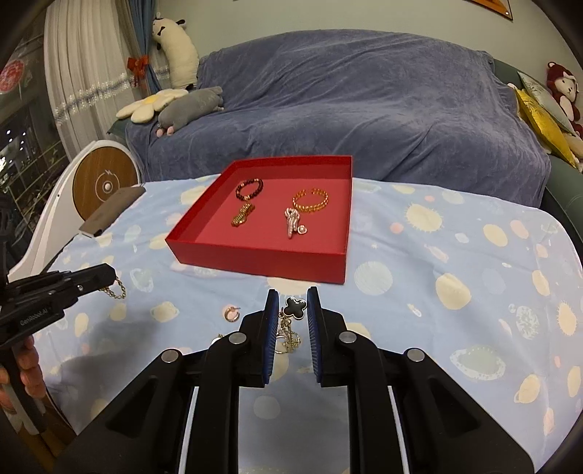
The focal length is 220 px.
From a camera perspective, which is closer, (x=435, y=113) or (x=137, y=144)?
(x=435, y=113)

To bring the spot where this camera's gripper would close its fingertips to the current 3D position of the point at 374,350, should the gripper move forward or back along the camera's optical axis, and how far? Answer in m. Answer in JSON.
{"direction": "back", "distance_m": 0.060}

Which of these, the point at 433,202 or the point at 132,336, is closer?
the point at 132,336

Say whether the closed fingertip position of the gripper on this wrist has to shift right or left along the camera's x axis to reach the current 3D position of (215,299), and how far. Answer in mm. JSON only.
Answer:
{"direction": "left", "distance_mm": 92}

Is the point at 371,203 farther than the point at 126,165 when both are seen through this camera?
No

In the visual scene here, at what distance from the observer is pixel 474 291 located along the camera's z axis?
198 mm

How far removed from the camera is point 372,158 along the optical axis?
73.6cm

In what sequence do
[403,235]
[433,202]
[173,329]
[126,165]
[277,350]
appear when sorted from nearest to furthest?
[277,350], [173,329], [403,235], [433,202], [126,165]

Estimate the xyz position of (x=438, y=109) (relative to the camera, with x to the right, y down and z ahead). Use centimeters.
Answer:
(67.9, -59.0, 74.8)

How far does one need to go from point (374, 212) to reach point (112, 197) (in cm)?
71.3

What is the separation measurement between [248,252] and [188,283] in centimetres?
10.7

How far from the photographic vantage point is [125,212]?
0.46 m

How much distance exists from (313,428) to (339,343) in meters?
0.14

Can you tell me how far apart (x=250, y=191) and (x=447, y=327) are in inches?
15.41

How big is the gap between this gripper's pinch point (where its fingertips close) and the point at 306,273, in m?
0.12

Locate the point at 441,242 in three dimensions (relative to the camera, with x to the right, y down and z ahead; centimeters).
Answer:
(21.0, 0.8, 26.5)

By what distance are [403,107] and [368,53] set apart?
415 millimetres

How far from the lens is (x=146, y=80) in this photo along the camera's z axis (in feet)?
3.71

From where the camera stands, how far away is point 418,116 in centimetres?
72.5

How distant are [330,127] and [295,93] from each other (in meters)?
0.45

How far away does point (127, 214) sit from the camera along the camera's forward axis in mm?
448

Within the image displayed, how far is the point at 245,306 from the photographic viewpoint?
0.24 meters

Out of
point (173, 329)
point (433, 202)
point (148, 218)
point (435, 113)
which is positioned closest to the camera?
point (173, 329)

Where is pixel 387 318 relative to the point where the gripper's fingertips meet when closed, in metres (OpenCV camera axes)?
(0.097, 0.048, 0.077)

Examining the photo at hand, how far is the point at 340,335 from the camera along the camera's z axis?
0.258ft

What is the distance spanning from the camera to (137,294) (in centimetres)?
26.6

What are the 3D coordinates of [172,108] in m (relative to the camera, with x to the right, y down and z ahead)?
(-0.673, -0.719, 0.981)
